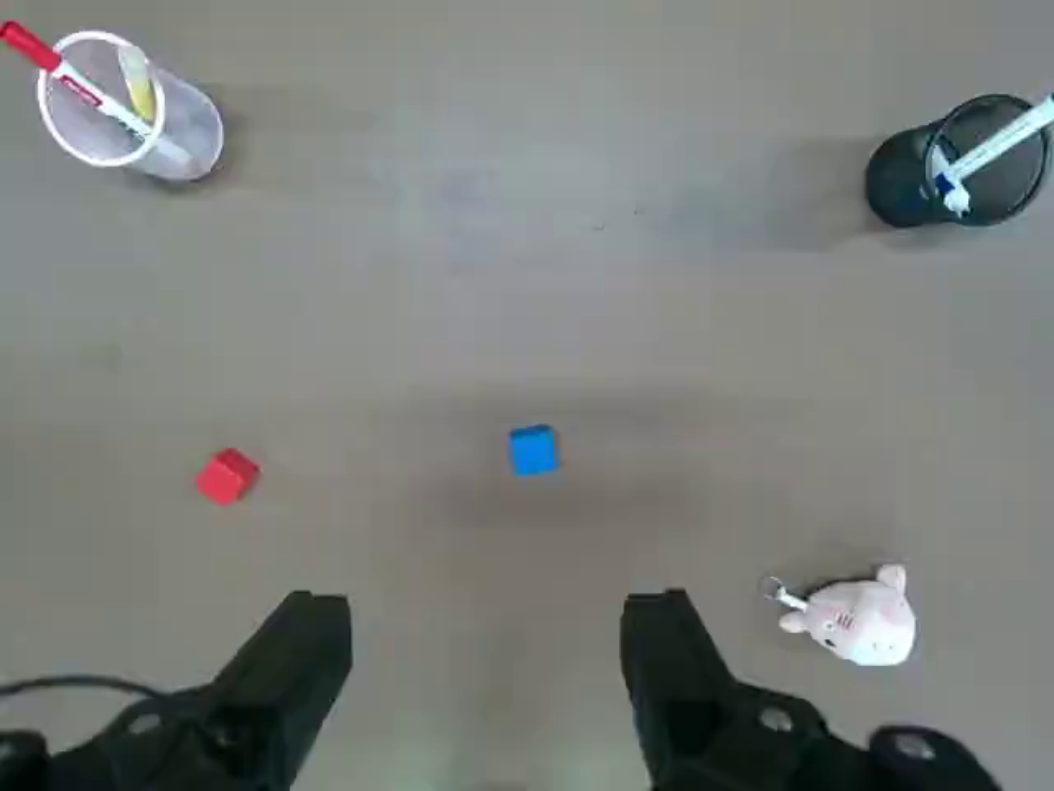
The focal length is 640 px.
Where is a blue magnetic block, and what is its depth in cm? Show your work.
Pixel: (532, 450)
Edges: (507, 454), (557, 446)
Apparent span = √((557 - 507)² + (454 - 446)²) = 51 px
Physical span ≈ 4.5 cm
Distance = focal length × physical span / apparent span = 640 × 4.5 / 51 = 56.5 cm
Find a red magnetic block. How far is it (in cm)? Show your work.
Pixel: (226, 477)
Edges: (207, 500), (246, 455)
Apparent span = √((246 - 207)² + (500 - 455)²) = 60 px
Physical span ≈ 5.1 cm
Distance = focal length × physical span / apparent span = 640 × 5.1 / 60 = 54.4 cm
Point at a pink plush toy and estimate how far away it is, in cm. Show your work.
Pixel: (848, 618)
Edges: (782, 628), (912, 611)
Apparent span = √((912 - 782)² + (628 - 611)²) = 131 px
Physical span ≈ 11.6 cm
Distance = focal length × physical span / apparent span = 640 × 11.6 / 131 = 56.7 cm
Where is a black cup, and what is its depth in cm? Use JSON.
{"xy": [956, 162], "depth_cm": 46.7}
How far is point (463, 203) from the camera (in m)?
0.56
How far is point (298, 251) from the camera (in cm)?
56.6
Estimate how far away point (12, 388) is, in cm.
59.0
